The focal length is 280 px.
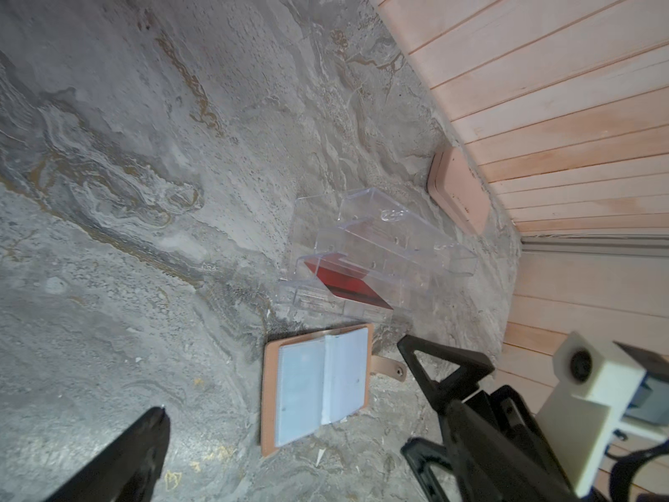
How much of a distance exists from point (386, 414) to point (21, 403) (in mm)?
396

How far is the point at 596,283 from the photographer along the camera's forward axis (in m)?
0.714

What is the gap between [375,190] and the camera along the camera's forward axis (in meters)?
0.359

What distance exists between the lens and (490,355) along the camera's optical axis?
679 mm

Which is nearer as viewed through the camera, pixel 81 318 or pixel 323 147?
pixel 81 318

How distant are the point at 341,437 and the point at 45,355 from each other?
12.38 inches

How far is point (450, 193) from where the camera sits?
17.10 inches

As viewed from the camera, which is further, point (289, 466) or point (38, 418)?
point (289, 466)

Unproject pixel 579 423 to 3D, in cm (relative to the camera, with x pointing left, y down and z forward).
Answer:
(-14.3, 9.5, 18.0)

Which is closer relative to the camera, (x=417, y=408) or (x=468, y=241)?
(x=417, y=408)

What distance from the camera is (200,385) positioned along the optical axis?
0.733 ft

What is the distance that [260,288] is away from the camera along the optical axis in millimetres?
258

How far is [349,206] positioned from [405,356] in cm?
16.2

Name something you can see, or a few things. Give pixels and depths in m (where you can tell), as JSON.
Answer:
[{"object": "clear acrylic rack", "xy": [381, 243]}, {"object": "red card", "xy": [346, 283], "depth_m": 0.338}]

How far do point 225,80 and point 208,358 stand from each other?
0.217 m

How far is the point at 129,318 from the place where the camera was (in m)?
0.186

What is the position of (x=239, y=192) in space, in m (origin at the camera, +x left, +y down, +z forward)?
(0.083, -0.047, 0.238)

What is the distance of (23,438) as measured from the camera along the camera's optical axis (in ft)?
0.489
